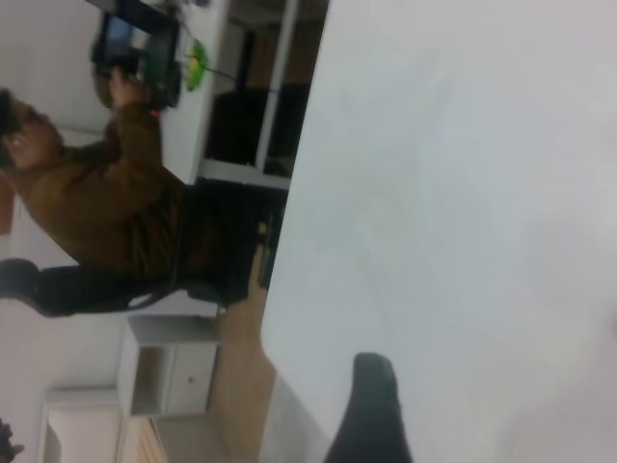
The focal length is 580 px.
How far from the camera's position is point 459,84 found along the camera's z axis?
438mm

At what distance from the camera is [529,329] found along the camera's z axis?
35.4cm

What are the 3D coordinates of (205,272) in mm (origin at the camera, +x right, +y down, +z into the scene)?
(-325, 118, 1933)

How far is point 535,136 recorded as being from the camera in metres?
0.366

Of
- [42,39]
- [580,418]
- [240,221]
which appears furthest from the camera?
[42,39]

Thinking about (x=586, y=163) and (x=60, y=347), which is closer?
(x=586, y=163)

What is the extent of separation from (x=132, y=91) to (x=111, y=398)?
79.41 inches

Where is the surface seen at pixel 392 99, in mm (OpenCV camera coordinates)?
(77, -120, 515)

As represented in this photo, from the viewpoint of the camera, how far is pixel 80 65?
9.048ft

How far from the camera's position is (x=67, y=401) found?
3.283 m

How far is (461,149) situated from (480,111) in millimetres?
30

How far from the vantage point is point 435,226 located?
0.446 m

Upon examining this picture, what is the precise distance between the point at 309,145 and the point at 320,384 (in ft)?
0.855

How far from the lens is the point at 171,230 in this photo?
1842 millimetres

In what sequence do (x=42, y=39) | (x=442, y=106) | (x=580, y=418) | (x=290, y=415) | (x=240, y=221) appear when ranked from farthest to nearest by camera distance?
(x=42, y=39)
(x=240, y=221)
(x=290, y=415)
(x=442, y=106)
(x=580, y=418)

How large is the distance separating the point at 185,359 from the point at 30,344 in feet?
2.620

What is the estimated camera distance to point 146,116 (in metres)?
1.926

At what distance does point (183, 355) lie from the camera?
3153 mm

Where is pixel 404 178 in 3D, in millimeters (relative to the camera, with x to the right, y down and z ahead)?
(83, -48, 487)

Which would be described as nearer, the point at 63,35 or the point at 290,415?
the point at 290,415

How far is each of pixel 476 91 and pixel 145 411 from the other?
126.23 inches

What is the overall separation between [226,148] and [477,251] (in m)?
1.348

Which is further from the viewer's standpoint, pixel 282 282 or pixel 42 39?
pixel 42 39
